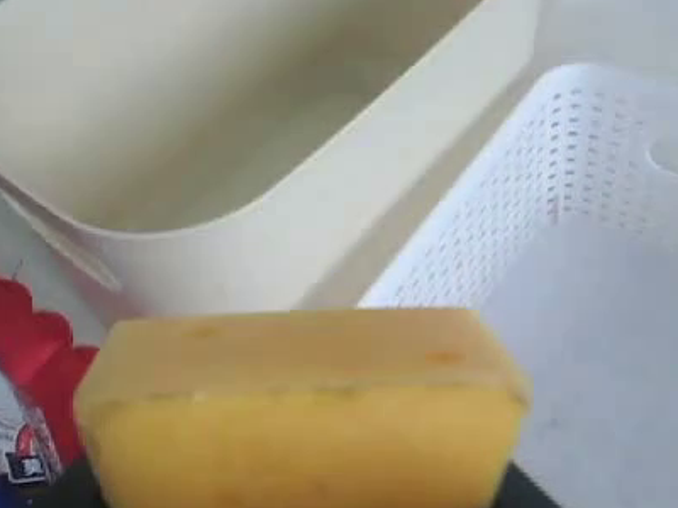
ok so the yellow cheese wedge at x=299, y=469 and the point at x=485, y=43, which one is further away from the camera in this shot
the point at x=485, y=43

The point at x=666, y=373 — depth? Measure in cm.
about 36.9 cm

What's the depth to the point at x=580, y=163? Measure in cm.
about 39.4 cm

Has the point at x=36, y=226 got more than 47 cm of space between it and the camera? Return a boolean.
false

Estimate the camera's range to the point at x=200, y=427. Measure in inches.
about 3.2 in

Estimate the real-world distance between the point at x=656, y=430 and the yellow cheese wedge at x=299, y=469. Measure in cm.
about 30.6 cm

